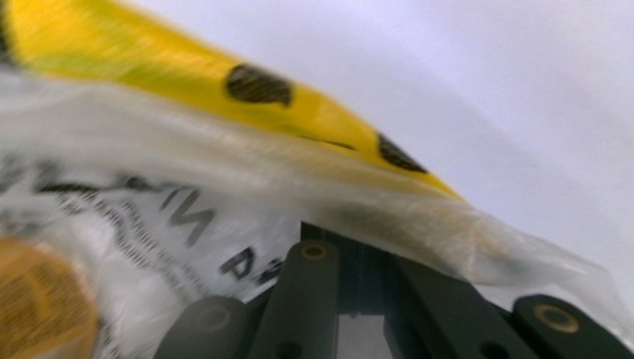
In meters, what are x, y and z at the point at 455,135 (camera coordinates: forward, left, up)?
(0.123, -0.053, 0.017)

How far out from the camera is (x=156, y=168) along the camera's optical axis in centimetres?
10.7

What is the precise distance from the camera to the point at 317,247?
75 mm

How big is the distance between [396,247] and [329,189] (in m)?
0.03

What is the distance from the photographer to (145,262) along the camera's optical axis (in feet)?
0.34

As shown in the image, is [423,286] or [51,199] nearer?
[423,286]

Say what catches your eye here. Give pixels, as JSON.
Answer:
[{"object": "yellow strip", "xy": [186, 68]}, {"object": "printed bag film", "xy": [186, 202]}]

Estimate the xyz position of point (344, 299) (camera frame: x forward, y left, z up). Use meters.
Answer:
(0.084, -0.007, -0.031)

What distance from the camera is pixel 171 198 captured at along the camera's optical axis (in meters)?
0.11

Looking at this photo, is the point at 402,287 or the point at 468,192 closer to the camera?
the point at 402,287

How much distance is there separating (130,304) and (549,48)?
167 millimetres

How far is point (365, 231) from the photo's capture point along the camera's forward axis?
0.09m

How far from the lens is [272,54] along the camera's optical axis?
0.12m

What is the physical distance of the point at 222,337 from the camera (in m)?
0.05

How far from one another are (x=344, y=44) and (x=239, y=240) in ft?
0.26

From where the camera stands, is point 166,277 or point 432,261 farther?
point 166,277

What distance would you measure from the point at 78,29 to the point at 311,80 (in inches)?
2.89

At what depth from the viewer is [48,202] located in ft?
0.33
